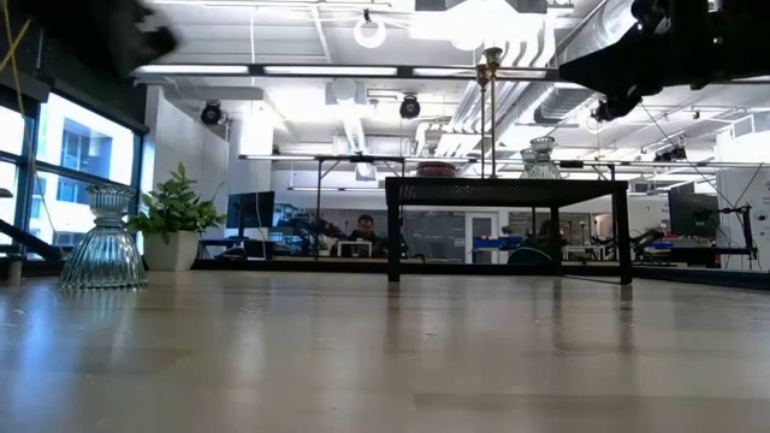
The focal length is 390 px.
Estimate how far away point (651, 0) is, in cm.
41.1
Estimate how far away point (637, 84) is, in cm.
44.1
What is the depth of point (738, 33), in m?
0.37
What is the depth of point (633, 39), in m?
0.39
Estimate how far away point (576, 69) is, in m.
0.43
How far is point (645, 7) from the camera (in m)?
0.42
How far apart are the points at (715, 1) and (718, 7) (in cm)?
1.2
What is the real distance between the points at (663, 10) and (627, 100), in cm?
11.2
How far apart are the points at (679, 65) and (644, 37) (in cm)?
4.5
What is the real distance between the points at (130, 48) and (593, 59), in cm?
42.2
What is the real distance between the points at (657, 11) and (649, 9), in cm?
1.4
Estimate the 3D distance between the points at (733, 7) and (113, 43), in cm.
55.4
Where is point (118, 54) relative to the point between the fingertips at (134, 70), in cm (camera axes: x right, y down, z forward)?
-0.5, -0.7, -0.6
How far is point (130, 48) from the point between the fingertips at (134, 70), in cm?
1.2
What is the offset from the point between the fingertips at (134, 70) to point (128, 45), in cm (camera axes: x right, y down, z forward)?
0.0, -1.3, -0.6
